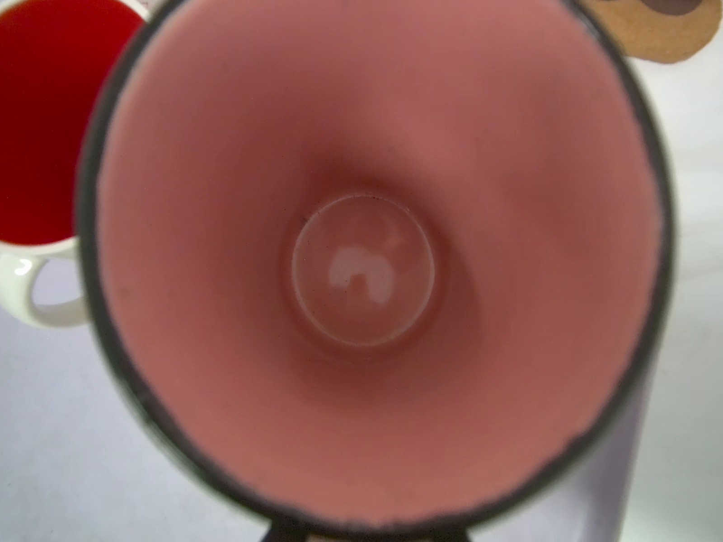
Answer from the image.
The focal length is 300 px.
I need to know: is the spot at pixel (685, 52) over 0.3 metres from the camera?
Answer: no
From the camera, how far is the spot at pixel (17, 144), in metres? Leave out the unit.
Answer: 0.109
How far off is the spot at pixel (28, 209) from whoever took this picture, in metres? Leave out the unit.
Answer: 0.106
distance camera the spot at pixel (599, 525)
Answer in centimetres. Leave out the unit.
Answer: 14.6
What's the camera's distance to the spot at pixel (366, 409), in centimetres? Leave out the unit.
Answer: 7.8
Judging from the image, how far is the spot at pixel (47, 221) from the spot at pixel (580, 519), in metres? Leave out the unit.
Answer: 0.253
